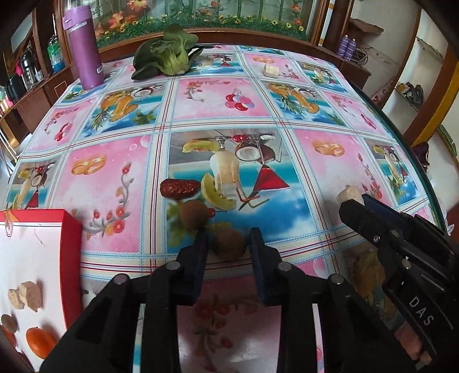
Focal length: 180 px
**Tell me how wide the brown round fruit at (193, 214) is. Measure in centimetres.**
approximately 2.1 cm

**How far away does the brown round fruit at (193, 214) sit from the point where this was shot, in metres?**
approximately 0.120 m

